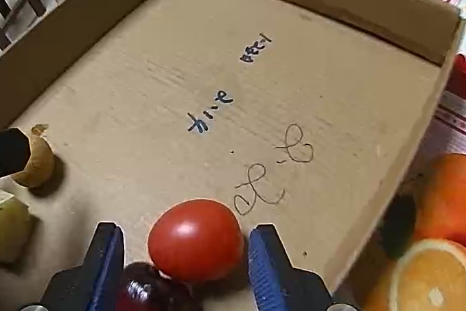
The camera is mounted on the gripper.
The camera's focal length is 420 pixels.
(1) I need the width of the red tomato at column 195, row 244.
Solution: approximately 3.4cm
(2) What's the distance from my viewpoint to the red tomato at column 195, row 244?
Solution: approximately 14.5cm
